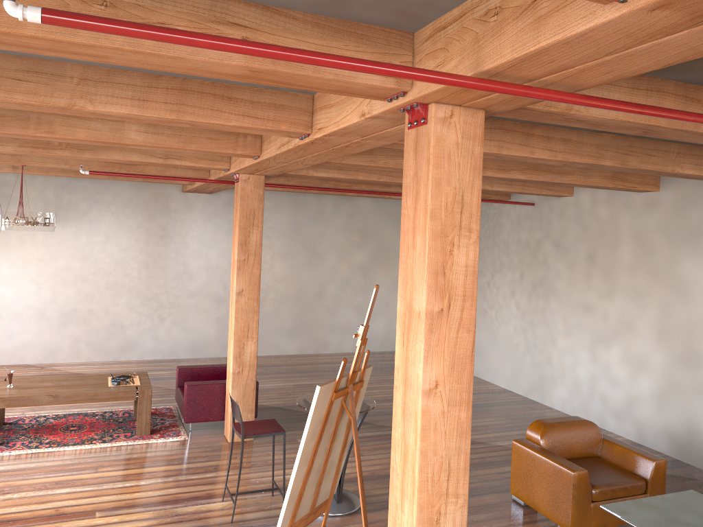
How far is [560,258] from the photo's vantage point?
8971 millimetres

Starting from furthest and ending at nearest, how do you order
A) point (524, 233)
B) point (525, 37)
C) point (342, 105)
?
point (524, 233), point (342, 105), point (525, 37)

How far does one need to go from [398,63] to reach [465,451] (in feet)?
6.18

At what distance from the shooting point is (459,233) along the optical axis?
9.62 ft

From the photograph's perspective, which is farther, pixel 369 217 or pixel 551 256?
pixel 369 217

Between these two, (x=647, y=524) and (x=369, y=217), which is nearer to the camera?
(x=647, y=524)

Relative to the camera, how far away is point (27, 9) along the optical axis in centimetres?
172

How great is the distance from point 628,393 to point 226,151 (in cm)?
587

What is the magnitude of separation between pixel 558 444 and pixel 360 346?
2.94 metres

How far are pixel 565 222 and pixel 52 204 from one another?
8.40 m

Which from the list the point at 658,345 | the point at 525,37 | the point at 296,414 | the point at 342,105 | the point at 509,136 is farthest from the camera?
the point at 296,414

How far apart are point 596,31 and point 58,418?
769 centimetres

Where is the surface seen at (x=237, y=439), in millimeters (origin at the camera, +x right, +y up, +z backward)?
(-1305, -2346, -6986)

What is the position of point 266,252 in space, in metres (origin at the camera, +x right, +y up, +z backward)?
(-1.67, -0.33, -11.86)

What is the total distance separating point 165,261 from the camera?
439 inches

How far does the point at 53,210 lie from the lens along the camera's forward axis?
34.3ft

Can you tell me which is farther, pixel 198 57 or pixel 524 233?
pixel 524 233

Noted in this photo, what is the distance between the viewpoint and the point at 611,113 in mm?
3275

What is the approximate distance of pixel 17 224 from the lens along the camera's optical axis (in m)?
7.20

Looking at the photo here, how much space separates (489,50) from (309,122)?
2076mm

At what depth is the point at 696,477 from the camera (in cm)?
651

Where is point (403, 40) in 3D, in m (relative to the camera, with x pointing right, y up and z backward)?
(0.24, 0.90, -2.80)

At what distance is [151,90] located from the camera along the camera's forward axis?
149 inches
